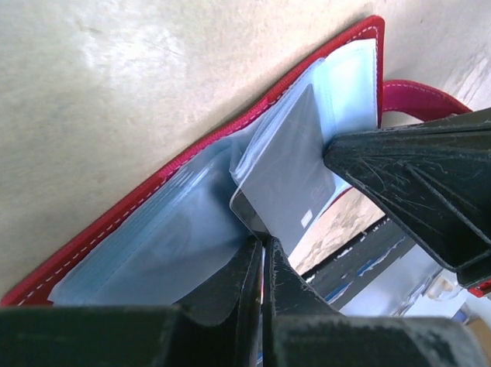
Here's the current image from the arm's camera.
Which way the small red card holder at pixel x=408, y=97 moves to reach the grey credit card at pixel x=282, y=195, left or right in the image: left.
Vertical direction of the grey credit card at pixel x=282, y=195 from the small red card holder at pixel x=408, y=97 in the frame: down
